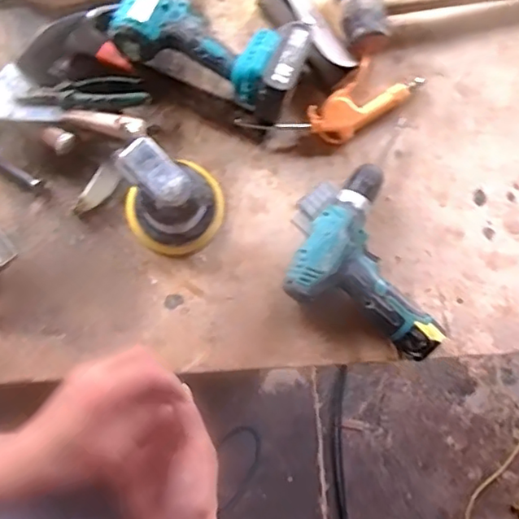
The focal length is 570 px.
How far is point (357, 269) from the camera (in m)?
0.65
